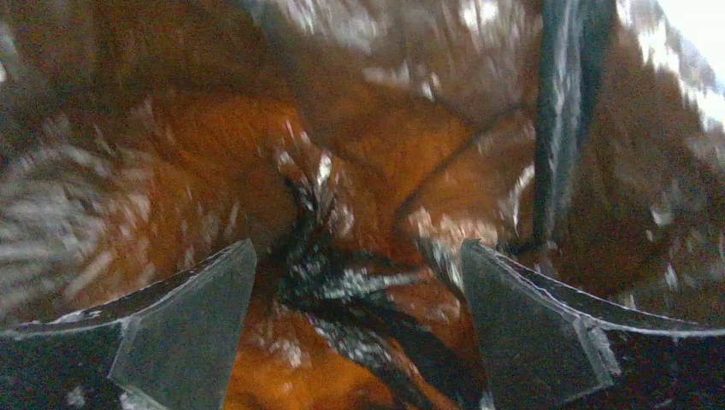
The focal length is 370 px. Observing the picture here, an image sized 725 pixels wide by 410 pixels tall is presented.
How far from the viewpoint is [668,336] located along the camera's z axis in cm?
4.9

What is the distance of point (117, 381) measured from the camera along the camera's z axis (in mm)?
66

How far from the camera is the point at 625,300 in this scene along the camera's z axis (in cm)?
13.9

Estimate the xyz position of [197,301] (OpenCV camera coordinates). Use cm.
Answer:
(-4.3, 2.5, 9.6)

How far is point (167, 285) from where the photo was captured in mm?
96

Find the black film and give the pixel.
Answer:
(342, 286)

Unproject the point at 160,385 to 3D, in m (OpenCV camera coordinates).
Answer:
(-0.043, 0.039, 0.079)

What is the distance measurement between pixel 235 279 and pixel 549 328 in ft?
0.312

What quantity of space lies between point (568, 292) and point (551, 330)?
0.017 metres

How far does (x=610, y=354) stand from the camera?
0.197ft

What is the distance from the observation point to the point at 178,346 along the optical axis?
87mm

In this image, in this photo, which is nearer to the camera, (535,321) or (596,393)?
(596,393)

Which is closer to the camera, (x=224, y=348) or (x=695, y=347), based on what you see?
(x=695, y=347)

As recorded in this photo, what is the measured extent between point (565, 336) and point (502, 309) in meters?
0.033

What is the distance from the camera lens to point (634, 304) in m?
0.136

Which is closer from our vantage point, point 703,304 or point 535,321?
point 535,321

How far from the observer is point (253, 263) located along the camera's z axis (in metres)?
0.148
